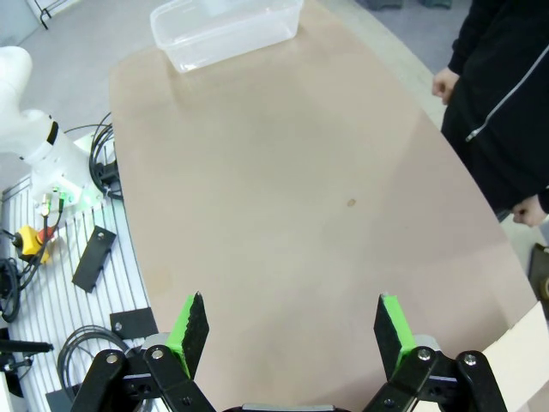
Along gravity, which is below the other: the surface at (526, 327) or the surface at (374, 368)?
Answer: The surface at (374, 368).
